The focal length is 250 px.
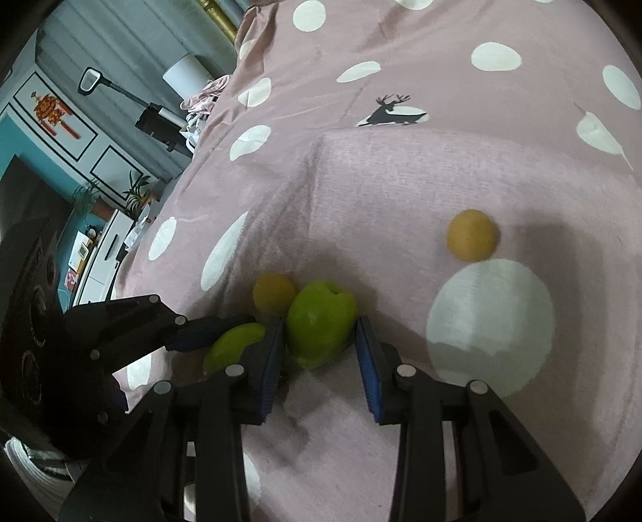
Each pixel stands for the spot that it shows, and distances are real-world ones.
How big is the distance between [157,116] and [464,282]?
1.371 meters

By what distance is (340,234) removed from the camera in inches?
6.12

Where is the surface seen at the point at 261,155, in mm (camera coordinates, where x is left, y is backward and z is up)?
(71, -262, 124)

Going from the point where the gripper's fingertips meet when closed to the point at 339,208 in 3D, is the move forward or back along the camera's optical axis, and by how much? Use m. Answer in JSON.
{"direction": "forward", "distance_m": 0.031}

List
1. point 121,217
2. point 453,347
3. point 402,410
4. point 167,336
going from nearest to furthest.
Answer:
1. point 402,410
2. point 453,347
3. point 167,336
4. point 121,217

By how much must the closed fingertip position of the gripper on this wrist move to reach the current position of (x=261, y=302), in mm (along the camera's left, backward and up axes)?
(37, -12, 12)

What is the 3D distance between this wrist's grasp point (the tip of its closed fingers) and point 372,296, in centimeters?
3.2

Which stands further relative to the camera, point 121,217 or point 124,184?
point 124,184

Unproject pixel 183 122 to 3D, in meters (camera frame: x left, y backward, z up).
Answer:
(0.721, -0.981, 0.726)

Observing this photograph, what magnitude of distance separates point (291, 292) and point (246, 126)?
0.321m

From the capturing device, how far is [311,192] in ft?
0.553

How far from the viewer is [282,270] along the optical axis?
0.528 feet

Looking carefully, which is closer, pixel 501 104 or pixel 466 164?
pixel 466 164

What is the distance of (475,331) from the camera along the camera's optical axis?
0.098 metres

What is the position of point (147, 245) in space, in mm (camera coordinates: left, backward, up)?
(284, -326, 26)

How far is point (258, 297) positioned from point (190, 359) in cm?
7.0

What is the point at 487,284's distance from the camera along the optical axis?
10.4cm

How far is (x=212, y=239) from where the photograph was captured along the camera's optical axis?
0.749ft

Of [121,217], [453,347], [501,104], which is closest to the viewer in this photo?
[453,347]

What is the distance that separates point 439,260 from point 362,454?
0.109m

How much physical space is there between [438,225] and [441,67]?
24.2cm

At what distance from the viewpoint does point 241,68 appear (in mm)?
354

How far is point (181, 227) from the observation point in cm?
28.6

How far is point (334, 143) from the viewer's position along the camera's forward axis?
16.8cm

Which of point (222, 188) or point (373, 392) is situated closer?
point (373, 392)

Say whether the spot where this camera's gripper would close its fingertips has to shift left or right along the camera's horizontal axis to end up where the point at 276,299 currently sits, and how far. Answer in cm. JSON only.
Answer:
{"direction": "left", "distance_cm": 2.8}

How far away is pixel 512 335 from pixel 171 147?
1.442 meters
